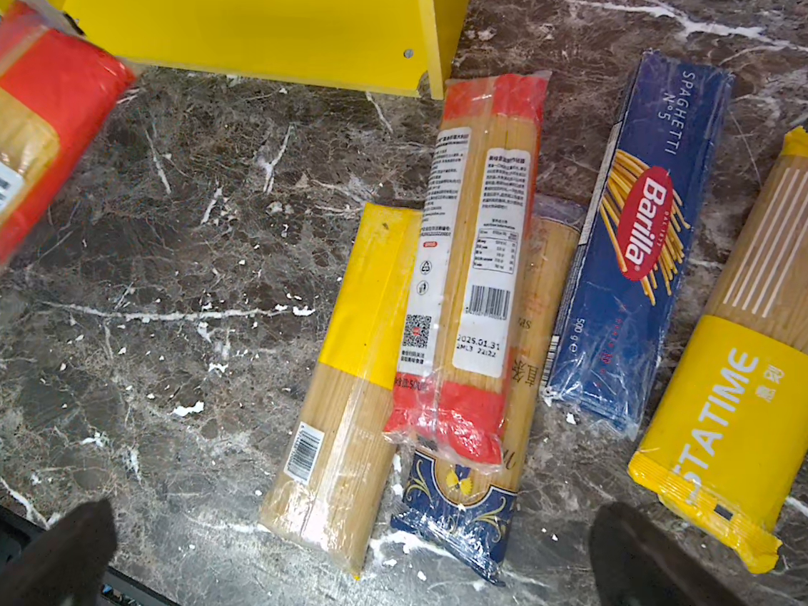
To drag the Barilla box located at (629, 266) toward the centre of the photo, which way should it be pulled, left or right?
left
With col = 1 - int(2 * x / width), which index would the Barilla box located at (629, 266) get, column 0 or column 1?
column 0
